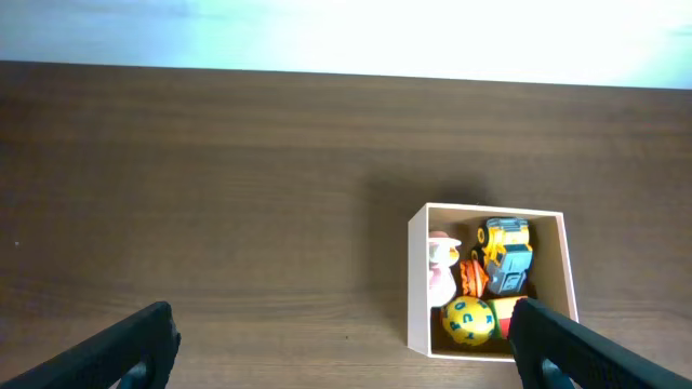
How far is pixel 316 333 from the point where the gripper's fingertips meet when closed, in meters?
0.436

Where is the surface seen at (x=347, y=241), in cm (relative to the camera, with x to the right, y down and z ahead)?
(0.0, 7.1, 54.3)

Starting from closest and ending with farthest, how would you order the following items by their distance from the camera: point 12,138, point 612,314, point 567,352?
point 567,352
point 612,314
point 12,138

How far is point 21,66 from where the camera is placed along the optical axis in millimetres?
612

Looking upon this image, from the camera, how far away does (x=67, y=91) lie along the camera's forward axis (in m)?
0.602

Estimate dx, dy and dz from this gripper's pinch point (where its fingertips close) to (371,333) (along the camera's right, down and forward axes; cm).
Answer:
(3.5, 16.4, 40.7)

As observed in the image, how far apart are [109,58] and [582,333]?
0.763 m

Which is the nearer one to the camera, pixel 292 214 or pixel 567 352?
pixel 567 352

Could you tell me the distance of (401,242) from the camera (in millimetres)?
548

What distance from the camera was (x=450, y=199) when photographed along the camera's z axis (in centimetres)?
57.5

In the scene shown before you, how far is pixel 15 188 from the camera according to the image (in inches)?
21.30

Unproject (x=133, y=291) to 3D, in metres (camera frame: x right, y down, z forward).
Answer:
(-0.309, 0.138, 0.502)

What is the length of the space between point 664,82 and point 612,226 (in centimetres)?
32.6

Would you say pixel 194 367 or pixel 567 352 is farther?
pixel 194 367

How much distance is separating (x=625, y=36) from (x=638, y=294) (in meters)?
0.410

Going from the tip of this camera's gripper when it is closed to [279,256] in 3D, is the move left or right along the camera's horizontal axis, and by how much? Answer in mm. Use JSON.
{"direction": "left", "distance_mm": 102}

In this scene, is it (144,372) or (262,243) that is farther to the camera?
(262,243)

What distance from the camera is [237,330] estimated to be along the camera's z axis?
49.3 centimetres

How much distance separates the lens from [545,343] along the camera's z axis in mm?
80

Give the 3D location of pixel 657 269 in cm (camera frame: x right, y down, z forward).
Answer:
(49.6, 11.9, 55.5)

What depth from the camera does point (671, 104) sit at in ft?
2.171

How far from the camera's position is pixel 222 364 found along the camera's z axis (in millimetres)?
478

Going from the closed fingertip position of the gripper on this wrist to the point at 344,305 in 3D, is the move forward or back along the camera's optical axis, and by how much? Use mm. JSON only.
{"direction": "forward", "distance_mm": 418}

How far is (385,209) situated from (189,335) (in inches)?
13.37

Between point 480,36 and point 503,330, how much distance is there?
0.445 m

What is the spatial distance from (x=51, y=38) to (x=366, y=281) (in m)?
0.643

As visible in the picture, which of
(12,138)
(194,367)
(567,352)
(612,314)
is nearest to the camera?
(567,352)
